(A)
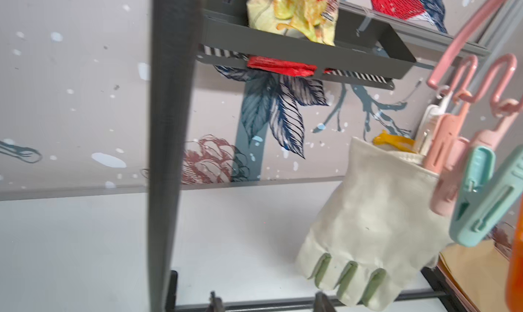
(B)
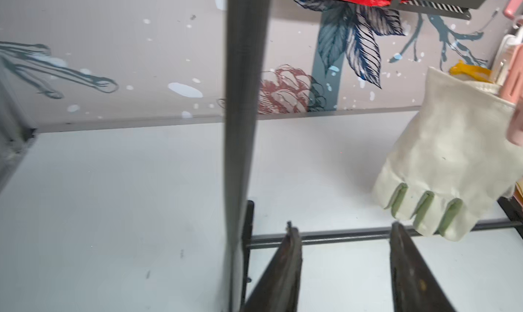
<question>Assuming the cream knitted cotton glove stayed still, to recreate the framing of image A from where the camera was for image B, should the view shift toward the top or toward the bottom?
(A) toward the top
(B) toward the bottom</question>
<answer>(A) toward the top</answer>
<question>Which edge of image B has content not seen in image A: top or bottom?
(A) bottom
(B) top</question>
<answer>(A) bottom</answer>
